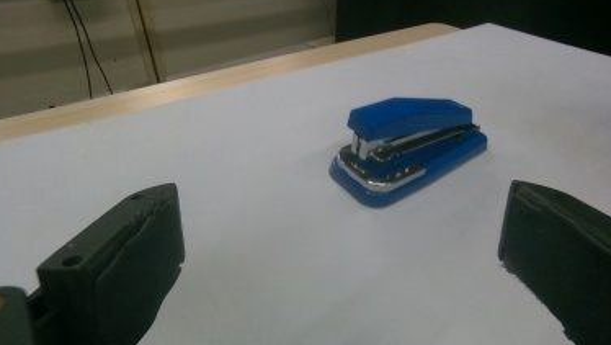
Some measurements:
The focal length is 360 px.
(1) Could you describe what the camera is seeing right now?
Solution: A blue stapler sits on a white surface with a light wood-coloured edge. Two dark gripper fingers reach in from the left and right sides of the view. Behind the table there is a pale background with some thin dark cables at the upper left.
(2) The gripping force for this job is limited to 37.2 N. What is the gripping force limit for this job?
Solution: 37.2 N
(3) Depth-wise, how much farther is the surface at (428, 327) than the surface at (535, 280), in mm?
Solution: about 94 mm
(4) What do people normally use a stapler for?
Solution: Fastening sheets of paper together
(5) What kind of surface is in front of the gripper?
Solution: A white tabletop with a light wood edge
